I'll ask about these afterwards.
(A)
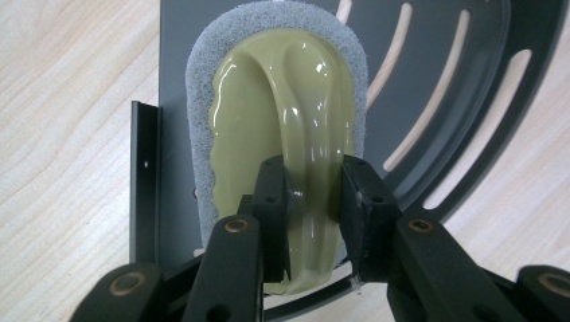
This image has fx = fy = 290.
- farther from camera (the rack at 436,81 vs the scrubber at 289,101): The rack
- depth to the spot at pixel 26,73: 17 cm
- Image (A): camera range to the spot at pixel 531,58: 17 cm
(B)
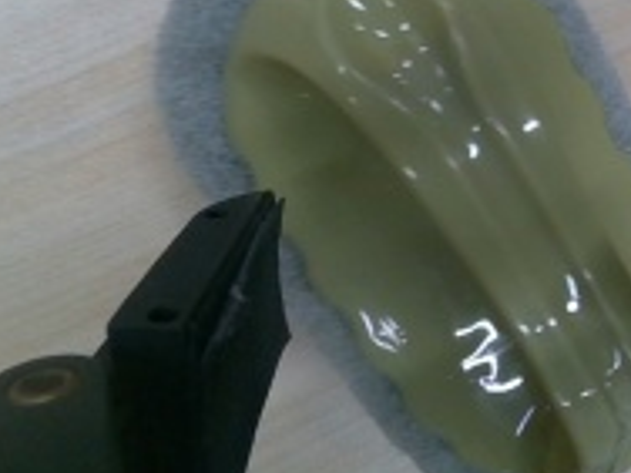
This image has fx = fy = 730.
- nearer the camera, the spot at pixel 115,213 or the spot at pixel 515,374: The spot at pixel 515,374
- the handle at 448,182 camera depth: 9 cm
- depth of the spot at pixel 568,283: 10 cm
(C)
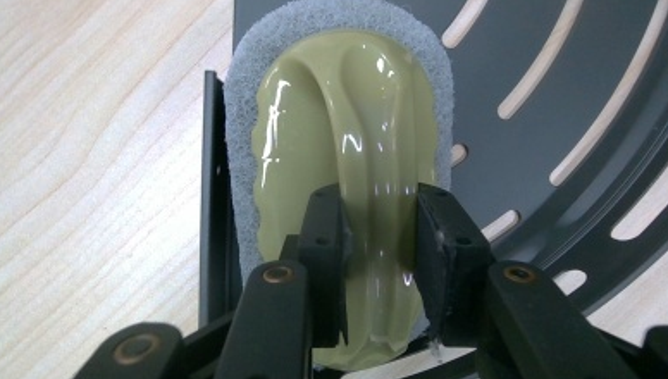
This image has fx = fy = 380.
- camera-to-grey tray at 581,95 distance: 17 cm
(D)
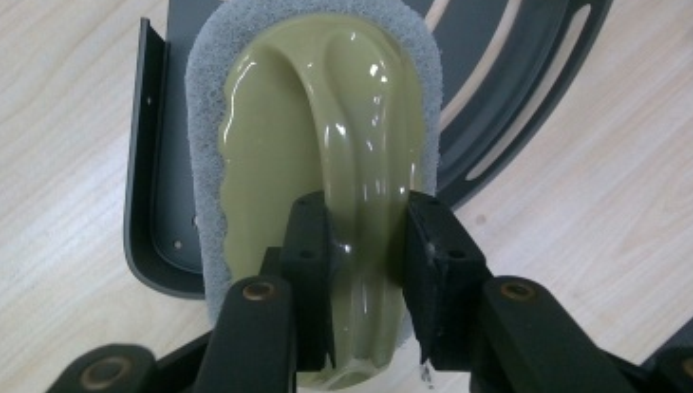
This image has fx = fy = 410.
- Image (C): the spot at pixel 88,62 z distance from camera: 15 cm
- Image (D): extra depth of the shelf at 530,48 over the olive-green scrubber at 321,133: 15 cm
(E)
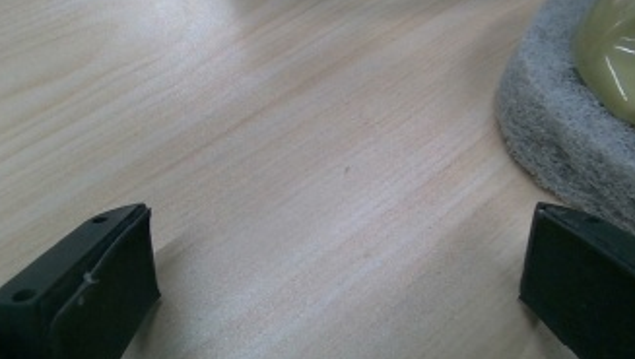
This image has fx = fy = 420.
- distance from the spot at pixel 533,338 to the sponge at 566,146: 5 cm
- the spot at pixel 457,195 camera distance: 11 cm
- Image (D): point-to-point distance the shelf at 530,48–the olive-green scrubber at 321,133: 20 cm
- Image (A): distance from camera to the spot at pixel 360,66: 12 cm
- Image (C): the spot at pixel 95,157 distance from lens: 16 cm
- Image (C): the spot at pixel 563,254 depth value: 17 cm
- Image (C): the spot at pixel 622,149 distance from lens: 17 cm
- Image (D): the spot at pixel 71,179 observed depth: 21 cm
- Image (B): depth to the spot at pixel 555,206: 10 cm
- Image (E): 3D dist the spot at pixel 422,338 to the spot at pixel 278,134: 7 cm
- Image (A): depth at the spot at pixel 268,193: 8 cm
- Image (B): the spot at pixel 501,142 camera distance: 9 cm
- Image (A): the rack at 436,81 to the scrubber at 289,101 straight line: 14 cm
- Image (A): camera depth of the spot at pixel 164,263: 19 cm
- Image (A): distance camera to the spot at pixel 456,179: 20 cm
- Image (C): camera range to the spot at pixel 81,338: 17 cm
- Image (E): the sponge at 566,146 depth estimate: 10 cm
